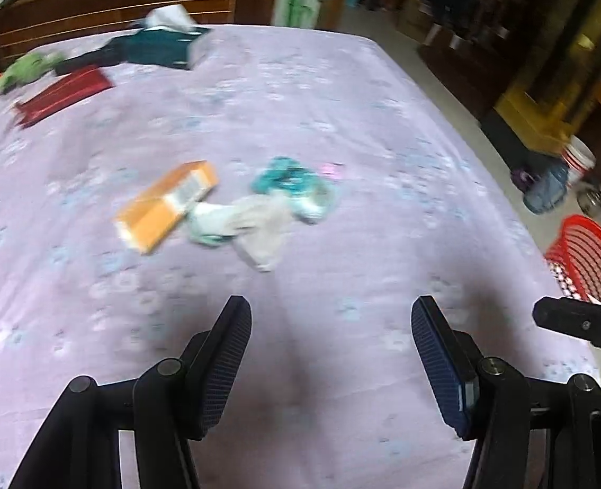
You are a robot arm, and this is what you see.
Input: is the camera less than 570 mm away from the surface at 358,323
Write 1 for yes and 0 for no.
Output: 1
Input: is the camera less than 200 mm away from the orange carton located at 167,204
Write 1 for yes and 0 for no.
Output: 0
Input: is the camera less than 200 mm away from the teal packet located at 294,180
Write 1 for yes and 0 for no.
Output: 0
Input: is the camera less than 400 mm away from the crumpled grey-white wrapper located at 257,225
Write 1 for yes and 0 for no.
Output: 1
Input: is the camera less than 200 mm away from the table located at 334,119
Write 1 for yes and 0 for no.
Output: 0
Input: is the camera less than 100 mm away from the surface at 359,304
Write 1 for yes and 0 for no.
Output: 0
